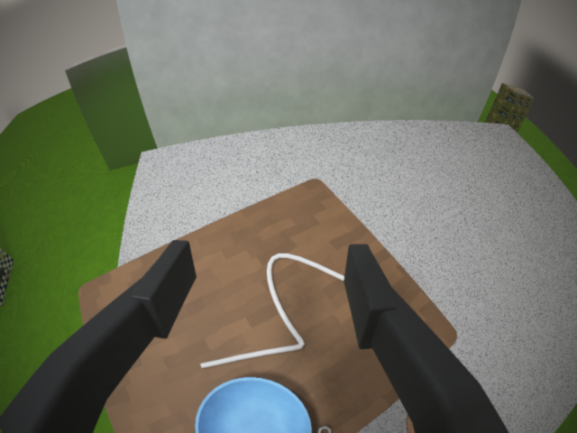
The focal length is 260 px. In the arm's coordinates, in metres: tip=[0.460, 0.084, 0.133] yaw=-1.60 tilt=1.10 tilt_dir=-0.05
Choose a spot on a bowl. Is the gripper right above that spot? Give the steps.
Bowl: at (251, 409)
Going straight down, the gripper lands at: (276, 344)
Gap right in the image: about -0.024 m
Gap up in the image: about -0.077 m
Image right, in the arm's axes = (cos(yaw), sin(yaw)) = (cos(-1.60), sin(-1.60)) = (-0.029, -1.000)
Image up, in the arm's axes = (-sin(yaw), cos(yaw)) = (1.000, -0.029)
Move = gap right * image right + gap up * image up = -0.024 * (-0.029, -1.000) + (-0.077) * (1.000, -0.029) = (-0.076, 0.026) m
Goal = tip + move = (0.460, 0.084) + (-0.076, 0.026) = (0.384, 0.110) m
Length of the move = sqrt((-0.076)^2 + 0.026^2) = 0.080 m
Lined up (within 0.02 m)? 0.080 >= 0.02, so no
